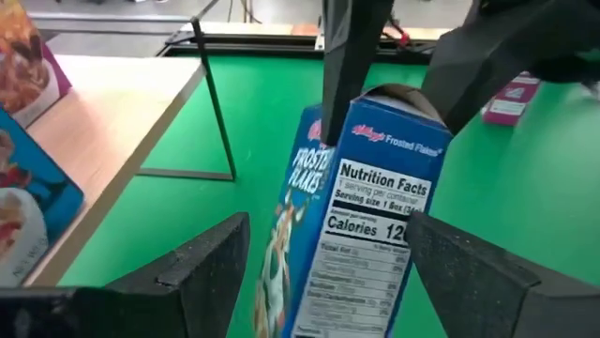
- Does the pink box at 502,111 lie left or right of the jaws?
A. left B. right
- B
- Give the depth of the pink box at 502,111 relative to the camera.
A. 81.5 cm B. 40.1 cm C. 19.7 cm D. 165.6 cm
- B
